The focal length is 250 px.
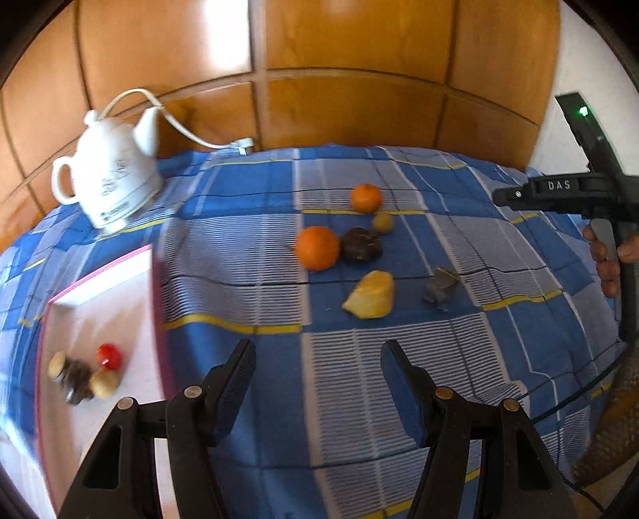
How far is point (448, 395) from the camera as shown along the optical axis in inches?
2.73

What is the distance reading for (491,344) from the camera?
0.601 feet

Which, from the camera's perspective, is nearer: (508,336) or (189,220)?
(508,336)

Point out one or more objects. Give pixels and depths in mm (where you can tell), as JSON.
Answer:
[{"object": "dark brown fruit", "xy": [360, 244], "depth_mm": 231}, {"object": "red fruit", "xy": [109, 355]}, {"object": "small tan fruit", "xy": [382, 222], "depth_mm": 267}, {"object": "white electric kettle", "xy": [108, 180]}, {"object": "pink-rimmed white tray", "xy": [100, 280]}, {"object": "wooden panelled wall", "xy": [352, 100], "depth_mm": 383}]

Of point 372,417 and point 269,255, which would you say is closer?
point 372,417

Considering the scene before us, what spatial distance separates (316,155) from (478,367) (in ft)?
1.327

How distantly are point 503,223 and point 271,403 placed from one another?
1.328 feet

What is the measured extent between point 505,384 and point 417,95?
1.710ft

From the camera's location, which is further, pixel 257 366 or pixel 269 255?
pixel 269 255

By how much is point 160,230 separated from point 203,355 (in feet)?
0.645

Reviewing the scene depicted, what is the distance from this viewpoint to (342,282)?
0.231 m

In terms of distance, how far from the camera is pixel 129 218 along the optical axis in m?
0.293

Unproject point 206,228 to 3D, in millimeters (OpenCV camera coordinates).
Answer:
(-135, -60, 272)

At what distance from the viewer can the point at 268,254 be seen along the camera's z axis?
24.9 cm

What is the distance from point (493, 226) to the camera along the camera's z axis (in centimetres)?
29.7

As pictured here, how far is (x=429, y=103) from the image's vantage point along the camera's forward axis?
38.5 cm

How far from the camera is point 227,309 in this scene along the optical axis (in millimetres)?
200

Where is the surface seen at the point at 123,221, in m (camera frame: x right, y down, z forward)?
(-0.304, -0.089, 0.288)
